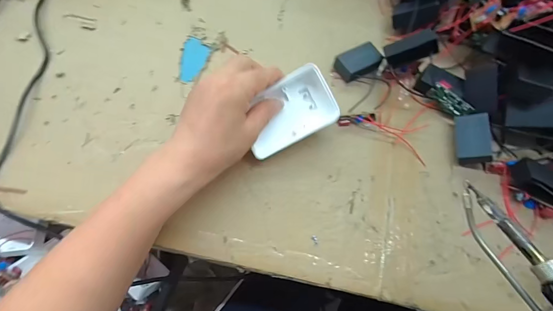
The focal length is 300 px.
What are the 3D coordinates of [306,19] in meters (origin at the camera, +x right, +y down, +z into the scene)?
(0.037, -0.170, 0.383)

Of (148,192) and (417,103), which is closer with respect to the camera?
(148,192)

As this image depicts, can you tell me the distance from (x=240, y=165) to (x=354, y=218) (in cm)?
12.2

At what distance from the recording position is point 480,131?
0.998 ft

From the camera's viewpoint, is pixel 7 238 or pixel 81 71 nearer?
pixel 81 71

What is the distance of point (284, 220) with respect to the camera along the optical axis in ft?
0.934

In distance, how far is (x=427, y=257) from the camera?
27.9 centimetres

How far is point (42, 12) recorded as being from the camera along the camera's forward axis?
35.8cm

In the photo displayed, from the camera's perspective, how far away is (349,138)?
31.8cm

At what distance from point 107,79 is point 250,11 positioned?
0.190 metres

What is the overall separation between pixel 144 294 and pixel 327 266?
0.897 feet

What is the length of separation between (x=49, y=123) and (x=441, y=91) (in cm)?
41.5

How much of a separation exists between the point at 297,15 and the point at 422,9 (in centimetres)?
14.2

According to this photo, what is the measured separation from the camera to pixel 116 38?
352mm

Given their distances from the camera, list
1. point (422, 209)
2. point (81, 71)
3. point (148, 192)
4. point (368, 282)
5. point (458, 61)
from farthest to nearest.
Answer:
point (458, 61) > point (81, 71) > point (422, 209) > point (368, 282) > point (148, 192)

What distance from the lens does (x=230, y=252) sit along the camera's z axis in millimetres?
269

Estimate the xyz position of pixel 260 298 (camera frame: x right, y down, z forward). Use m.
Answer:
(-0.031, 0.273, 0.568)

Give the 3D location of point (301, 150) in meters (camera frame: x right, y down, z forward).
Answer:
(0.025, -0.005, 0.309)

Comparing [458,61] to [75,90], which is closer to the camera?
[75,90]

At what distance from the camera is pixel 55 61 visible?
1.101ft

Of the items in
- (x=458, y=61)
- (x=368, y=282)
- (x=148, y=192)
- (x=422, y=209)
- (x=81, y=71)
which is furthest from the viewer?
(x=458, y=61)

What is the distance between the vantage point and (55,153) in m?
0.295

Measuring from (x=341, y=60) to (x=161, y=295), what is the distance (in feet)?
1.253
